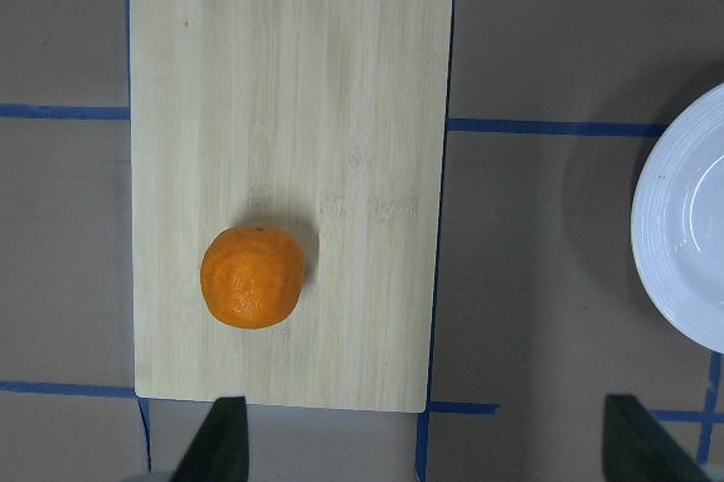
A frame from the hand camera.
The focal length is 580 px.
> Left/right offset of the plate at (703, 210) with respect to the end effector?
right 0.24 meters
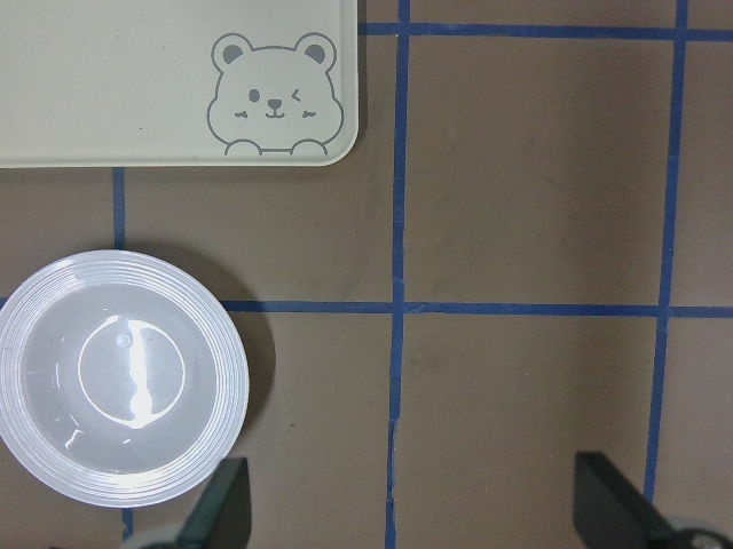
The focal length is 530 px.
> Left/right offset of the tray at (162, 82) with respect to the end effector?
left 0.19 meters
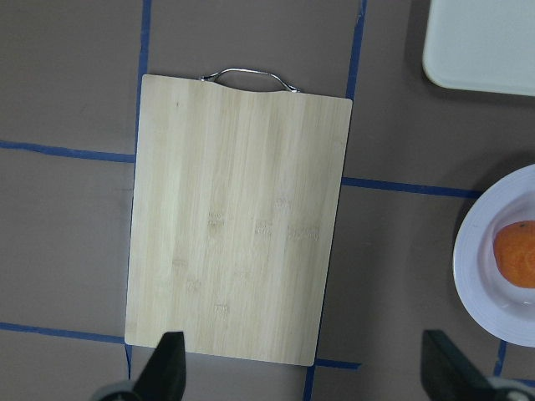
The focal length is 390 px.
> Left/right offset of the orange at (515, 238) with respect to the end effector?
right 0.26 meters
